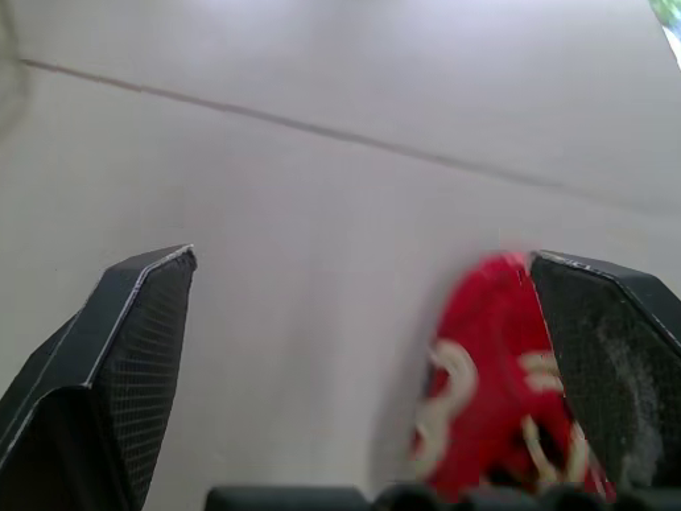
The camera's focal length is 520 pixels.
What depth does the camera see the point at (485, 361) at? ~19.9 centimetres
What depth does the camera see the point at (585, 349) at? ~8.3 centimetres
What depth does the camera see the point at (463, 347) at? ~20.7 centimetres
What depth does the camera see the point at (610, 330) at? ~7.6 centimetres
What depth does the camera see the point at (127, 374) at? ~6.5 centimetres
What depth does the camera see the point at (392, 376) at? ~21.5 centimetres
